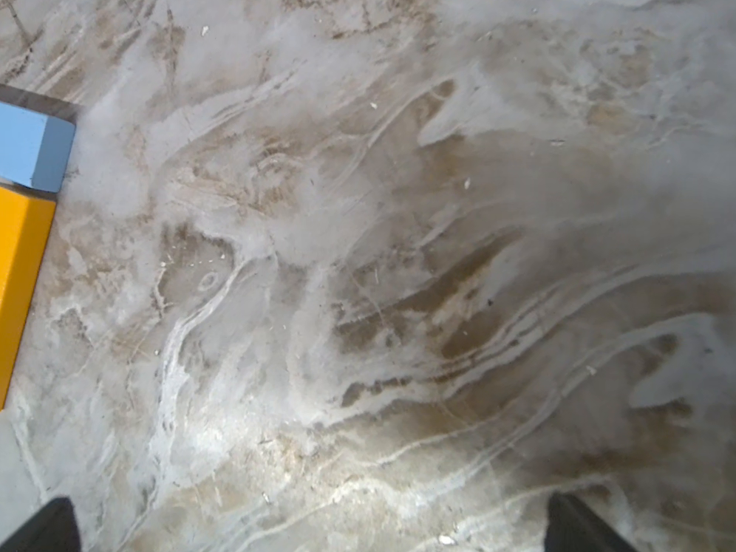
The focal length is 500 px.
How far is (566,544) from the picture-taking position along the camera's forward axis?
9.6cm

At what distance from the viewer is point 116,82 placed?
0.19m

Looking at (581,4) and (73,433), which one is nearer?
(581,4)

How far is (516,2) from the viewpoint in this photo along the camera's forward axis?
0.16 meters

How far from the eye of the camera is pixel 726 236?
0.14 meters

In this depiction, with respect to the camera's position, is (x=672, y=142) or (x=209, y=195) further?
(x=209, y=195)

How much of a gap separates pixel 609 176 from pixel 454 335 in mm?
63

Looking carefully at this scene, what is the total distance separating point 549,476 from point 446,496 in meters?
0.03

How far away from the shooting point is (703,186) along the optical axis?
0.15 meters

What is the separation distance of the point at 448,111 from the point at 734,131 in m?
0.08

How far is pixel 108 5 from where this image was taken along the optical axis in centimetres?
19.4

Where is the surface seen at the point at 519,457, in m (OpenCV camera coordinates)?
(0.044, 0.049, 0.158)

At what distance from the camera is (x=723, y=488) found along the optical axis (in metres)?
0.15

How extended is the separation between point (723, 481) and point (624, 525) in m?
0.03

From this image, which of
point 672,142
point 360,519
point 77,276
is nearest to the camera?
point 672,142

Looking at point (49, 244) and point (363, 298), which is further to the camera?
point (49, 244)

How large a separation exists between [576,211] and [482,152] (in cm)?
3.2

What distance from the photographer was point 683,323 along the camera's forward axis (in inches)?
5.83

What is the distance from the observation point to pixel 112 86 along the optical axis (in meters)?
0.19

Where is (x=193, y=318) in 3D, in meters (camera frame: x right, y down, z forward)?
(-0.067, 0.014, 0.184)

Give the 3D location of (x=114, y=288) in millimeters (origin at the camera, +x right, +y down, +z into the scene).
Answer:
(-104, 4, 193)

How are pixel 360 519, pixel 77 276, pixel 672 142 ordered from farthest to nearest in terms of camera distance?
pixel 77 276
pixel 360 519
pixel 672 142

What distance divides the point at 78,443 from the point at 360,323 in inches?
5.08
